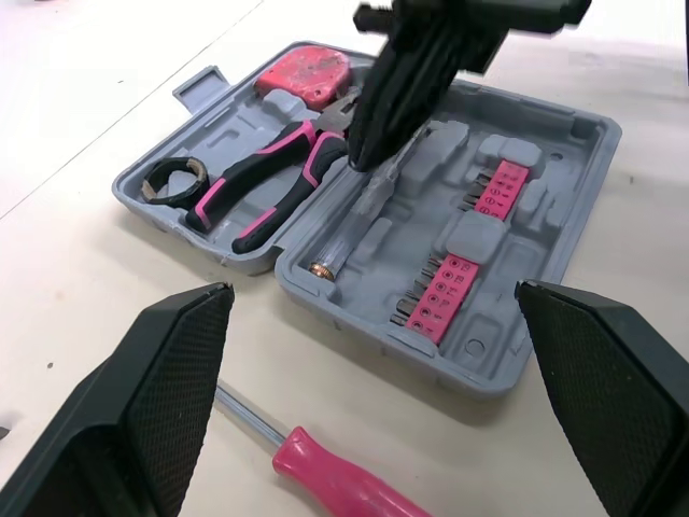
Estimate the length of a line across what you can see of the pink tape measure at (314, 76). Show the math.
Actual size ≈ 6.3 cm
Endpoints: (272, 65), (348, 86)
Size in pixels = √((348 - 272)² + (86 - 65)²) = 79 px
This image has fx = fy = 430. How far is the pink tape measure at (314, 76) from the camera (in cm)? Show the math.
Distance from the camera = focal length × actual size / size in pixels = 430 × 6.3 / 79 = 34.3 cm
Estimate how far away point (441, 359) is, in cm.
17.0
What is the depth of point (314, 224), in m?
0.221
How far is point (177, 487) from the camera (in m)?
0.070
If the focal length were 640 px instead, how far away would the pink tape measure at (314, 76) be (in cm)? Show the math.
Distance from the camera = focal length × actual size / size in pixels = 640 × 6.3 / 79 = 51.0 cm
